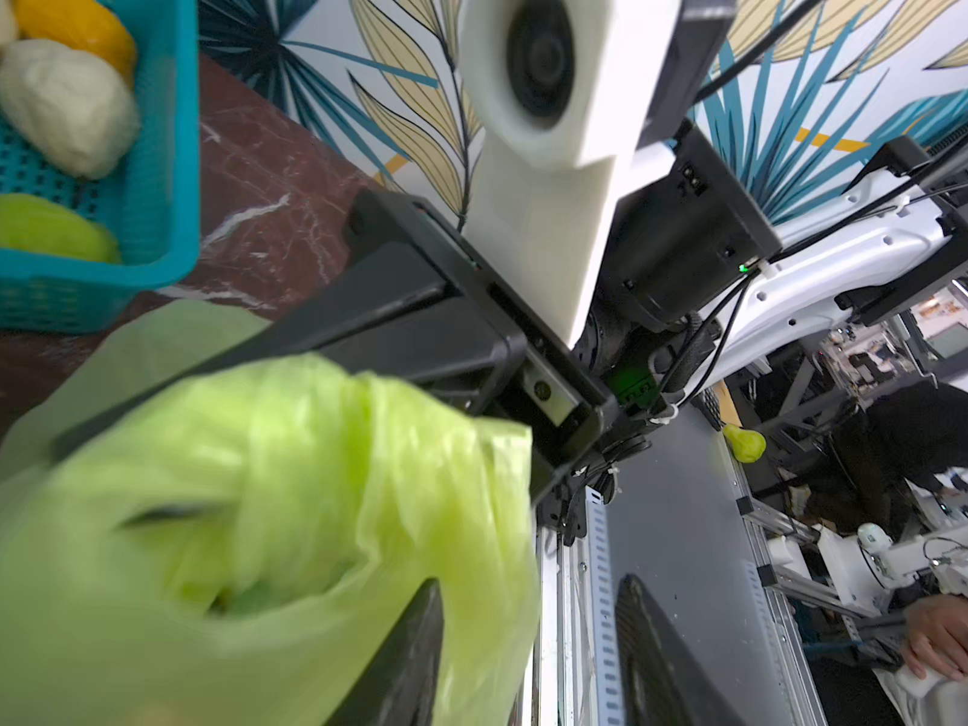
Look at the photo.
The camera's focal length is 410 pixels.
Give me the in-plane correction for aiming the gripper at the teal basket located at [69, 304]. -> 27.0cm left, 0.9cm up
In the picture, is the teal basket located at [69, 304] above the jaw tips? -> yes
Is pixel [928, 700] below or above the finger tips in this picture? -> below
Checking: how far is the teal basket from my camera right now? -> 23.7cm
